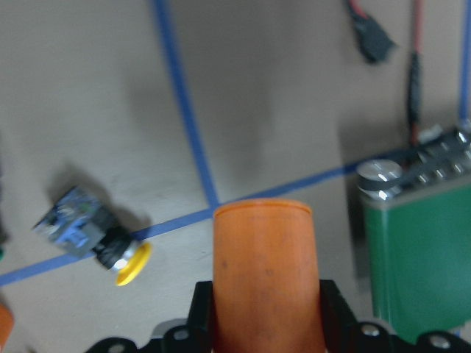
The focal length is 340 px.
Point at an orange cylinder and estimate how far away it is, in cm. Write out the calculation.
Pixel: (266, 282)
Edge pixels: (213, 278), (318, 275)
Span in the image = √((318 − 213)² + (278 − 275)²) = 105 px
True span ≈ 4.3 cm
Distance = focal length × true span ÷ span in the image = 340 × 4.3 ÷ 105 = 13.9 cm
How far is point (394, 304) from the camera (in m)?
0.279
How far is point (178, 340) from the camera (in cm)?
10.8
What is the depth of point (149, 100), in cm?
25.3
